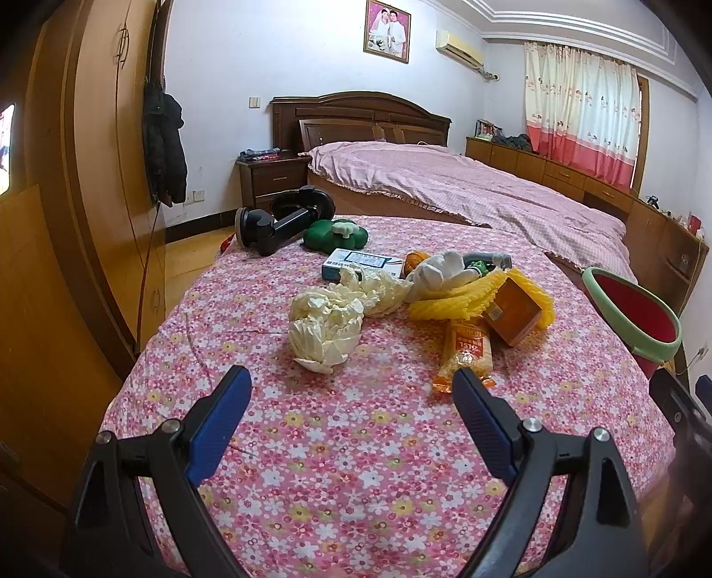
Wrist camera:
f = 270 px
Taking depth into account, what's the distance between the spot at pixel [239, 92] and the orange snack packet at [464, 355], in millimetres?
2149 millimetres
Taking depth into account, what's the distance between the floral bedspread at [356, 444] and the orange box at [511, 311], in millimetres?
166 millimetres
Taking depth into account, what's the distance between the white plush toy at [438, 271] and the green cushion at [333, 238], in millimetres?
180 millimetres
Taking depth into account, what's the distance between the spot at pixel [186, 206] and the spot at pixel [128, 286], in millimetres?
1486 millimetres
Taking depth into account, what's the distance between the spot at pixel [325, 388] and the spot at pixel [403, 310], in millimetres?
121 millimetres
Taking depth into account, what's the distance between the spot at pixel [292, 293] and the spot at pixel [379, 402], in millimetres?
157 millimetres
